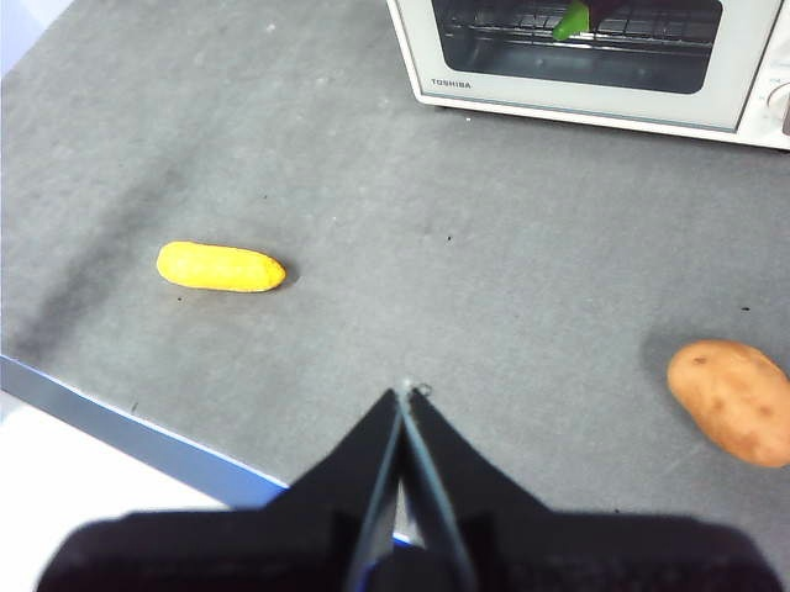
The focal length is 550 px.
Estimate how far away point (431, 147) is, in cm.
58.3
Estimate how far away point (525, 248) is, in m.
0.502
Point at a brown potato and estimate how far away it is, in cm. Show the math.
Position in the image: (731, 400)
Edges: (728, 341), (728, 453)
Apparent span = 453 - 341 = 112 px
Actual span: about 7.4 cm
Depth = focal length * actual span / apparent span = 550 * 7.4 / 112 = 36.3 cm
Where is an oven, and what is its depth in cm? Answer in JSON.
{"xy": [593, 56], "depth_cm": 46.6}
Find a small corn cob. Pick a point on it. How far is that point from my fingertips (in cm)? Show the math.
Where the fingertips would meet: pixel (404, 401), depth: about 13.4 cm
Small corn cob: pixel (220, 267), depth: about 52.4 cm
Forward = object depth - fingertip depth = 52.4 - 13.4 = 39.0 cm
Right of the fingertips: about -17.3 cm
Down from the fingertips: about -5.2 cm
Distance = sqrt(forward^2 + right^2 + down^2) = sqrt(39.0^2 + (-17.3)^2 + (-5.2)^2) = 43.0 cm
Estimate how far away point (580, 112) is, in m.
0.516
